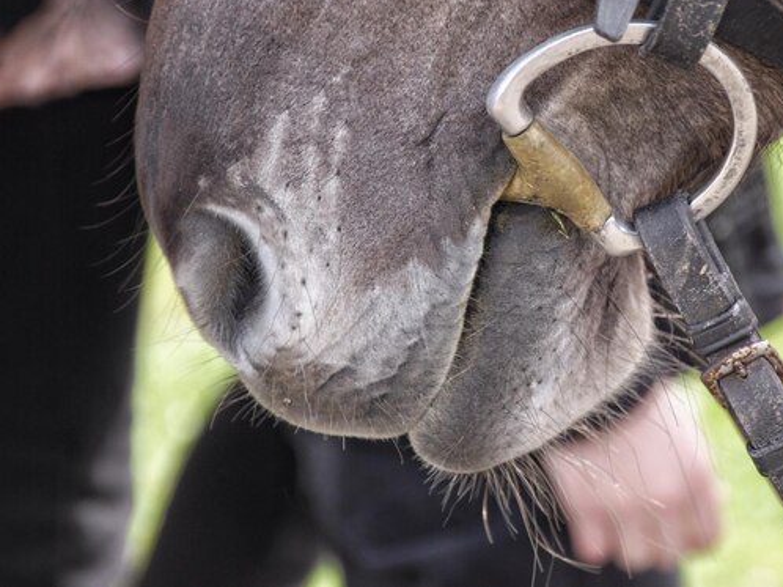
the buckle at (741, 367) z distance from camera:
0.67m
